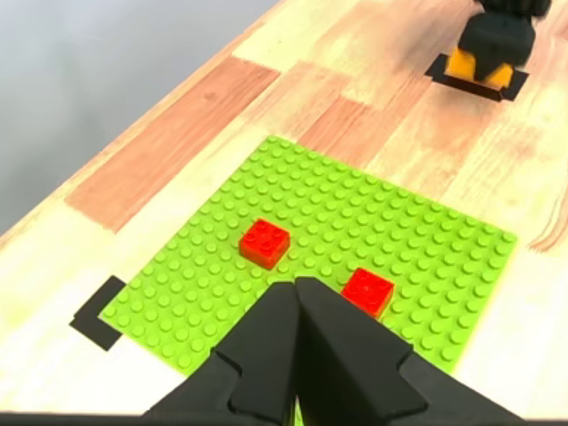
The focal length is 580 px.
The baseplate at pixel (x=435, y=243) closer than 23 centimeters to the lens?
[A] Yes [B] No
B
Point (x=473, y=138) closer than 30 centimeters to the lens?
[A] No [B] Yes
A
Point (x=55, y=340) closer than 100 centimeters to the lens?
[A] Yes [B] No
A
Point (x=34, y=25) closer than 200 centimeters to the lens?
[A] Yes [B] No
A
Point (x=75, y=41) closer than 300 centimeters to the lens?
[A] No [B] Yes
B
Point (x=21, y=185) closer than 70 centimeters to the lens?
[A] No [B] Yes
A
